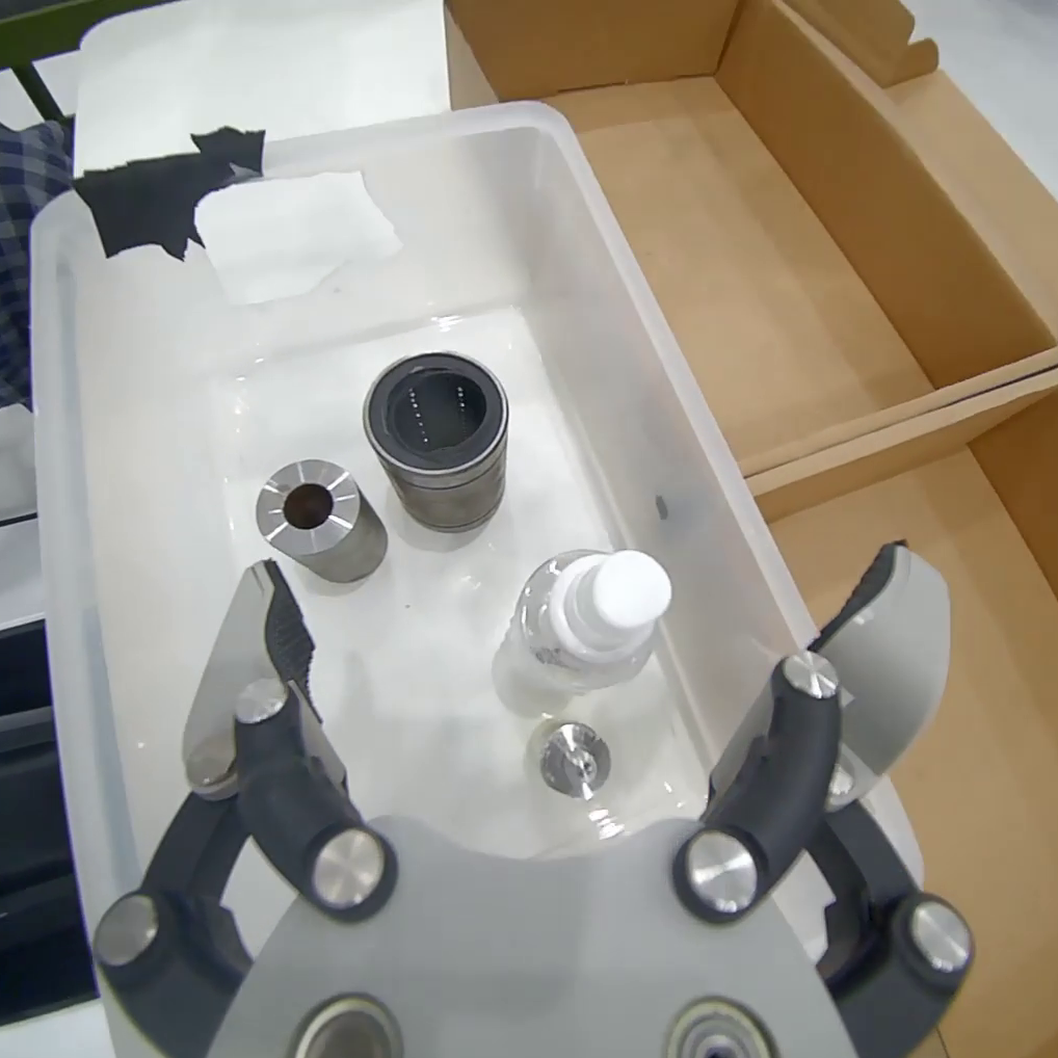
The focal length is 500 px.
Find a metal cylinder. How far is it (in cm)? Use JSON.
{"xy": [438, 413], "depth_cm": 20.2}
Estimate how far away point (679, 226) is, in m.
0.31
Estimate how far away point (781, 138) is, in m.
0.33
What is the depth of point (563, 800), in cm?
21.1
